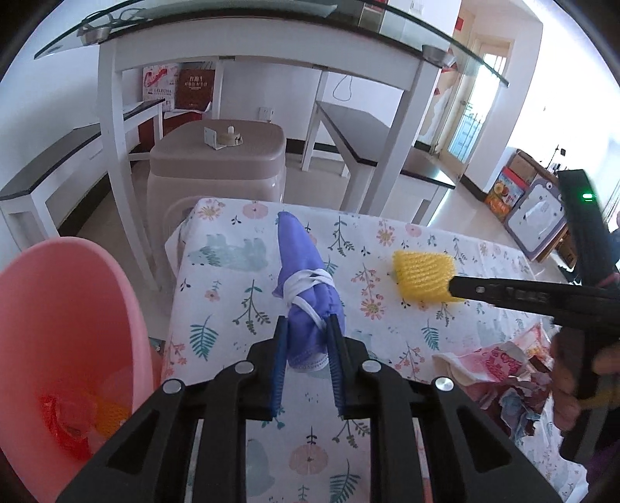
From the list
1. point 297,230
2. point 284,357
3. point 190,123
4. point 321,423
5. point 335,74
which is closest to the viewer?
point 284,357

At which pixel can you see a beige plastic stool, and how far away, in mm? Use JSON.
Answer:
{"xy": [217, 155], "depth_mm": 355}

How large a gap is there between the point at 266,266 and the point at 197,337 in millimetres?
82

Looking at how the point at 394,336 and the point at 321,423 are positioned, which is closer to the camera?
the point at 321,423

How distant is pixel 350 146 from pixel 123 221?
0.607 m

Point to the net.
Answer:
[422, 275]

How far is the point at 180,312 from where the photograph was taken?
144 mm

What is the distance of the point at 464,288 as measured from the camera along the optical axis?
173 mm

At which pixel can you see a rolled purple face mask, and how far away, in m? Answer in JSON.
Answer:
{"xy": [300, 267], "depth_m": 0.142}

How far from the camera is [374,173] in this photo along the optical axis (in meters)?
0.502

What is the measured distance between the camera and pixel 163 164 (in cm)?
34.6

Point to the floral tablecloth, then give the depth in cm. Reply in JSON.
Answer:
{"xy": [354, 445], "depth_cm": 11.4}

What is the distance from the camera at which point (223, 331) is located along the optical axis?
149mm

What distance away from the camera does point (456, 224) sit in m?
1.477

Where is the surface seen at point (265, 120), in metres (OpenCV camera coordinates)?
(-0.289, -0.949, 1.367)

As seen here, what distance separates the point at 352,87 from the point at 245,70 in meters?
0.670

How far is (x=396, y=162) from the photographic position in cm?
44.9

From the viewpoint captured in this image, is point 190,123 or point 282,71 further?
point 282,71

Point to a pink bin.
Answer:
[66, 310]

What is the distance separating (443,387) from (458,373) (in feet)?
0.337

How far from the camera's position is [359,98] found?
1.224 meters

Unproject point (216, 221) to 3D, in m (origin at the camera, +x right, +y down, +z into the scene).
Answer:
(-0.086, -0.039, 0.210)
